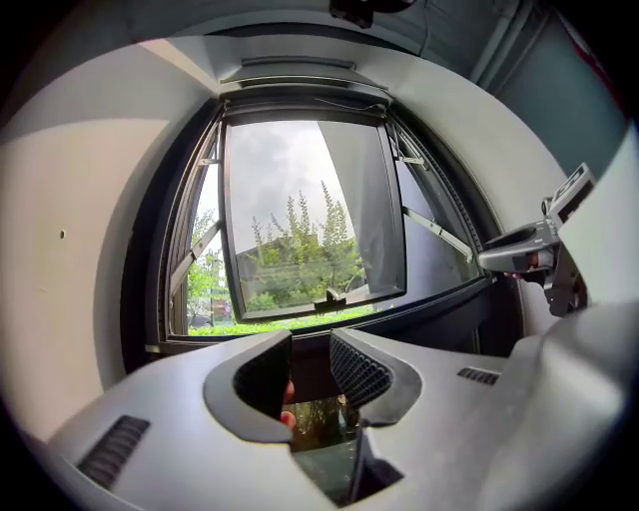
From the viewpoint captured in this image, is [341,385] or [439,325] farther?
[439,325]

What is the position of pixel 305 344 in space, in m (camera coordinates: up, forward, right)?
(-0.102, 0.157, -0.014)

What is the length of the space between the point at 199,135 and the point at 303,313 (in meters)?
0.629

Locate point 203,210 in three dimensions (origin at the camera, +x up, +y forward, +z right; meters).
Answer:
(0.131, 0.366, -0.330)

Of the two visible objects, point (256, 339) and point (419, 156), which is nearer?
point (256, 339)

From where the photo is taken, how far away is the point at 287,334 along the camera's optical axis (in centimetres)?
9.6

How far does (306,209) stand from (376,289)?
445 mm

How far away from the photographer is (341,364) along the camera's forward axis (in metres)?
0.085

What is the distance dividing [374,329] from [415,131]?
0.654 meters

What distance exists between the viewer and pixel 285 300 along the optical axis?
1.786 feet

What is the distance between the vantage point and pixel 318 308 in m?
0.527

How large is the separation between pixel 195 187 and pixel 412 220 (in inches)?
29.48

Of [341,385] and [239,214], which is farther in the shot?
[239,214]

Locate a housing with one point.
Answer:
[291, 71]

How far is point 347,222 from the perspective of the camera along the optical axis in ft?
1.871

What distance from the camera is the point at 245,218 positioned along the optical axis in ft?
1.610

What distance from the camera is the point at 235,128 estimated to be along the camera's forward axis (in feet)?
1.481

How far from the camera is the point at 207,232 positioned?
362 mm
